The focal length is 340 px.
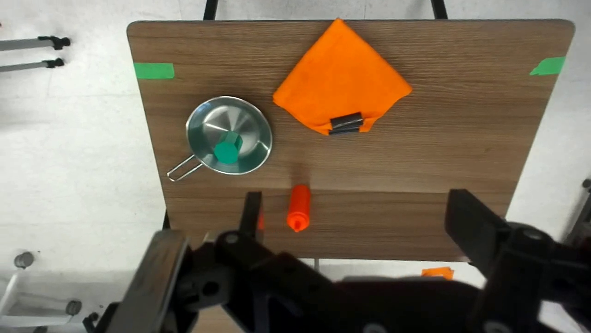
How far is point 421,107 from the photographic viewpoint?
50.9 centimetres

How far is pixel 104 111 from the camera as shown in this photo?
126.8 centimetres

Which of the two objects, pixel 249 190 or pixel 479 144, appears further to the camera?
pixel 249 190

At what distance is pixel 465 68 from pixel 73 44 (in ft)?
4.019

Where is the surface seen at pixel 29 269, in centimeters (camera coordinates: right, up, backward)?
(-134.9, -51.1, -170.8)

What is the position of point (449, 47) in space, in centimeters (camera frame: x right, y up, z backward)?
(20.9, 16.4, -46.5)

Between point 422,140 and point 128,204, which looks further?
point 128,204

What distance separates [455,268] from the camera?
1563mm

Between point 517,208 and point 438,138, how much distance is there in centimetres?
110.3

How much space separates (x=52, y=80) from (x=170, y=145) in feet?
3.140

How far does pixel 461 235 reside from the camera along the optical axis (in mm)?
148

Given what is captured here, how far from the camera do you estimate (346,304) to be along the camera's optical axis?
0.248 ft

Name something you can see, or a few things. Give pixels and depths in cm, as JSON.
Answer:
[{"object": "worktop", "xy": [443, 148], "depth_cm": 53.9}]

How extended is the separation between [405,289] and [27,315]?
7.382 feet

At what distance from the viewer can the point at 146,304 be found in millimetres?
85

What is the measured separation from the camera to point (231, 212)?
2.068 feet

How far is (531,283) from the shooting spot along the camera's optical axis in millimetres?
85

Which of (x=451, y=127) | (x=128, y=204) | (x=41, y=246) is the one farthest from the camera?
(x=41, y=246)
